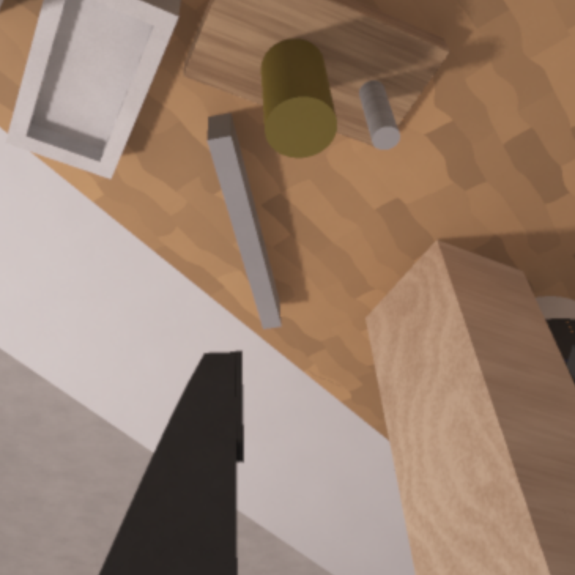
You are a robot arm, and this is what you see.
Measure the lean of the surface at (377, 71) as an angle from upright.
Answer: Approximately 89 degrees
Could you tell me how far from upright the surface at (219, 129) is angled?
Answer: Approximately 1 degree
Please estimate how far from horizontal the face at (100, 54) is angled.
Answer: Approximately 0 degrees
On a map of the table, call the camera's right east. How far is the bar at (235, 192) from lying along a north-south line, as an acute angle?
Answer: Approximately 6 degrees
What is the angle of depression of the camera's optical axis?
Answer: Approximately 42 degrees
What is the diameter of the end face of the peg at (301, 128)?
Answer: Approximately 1 in
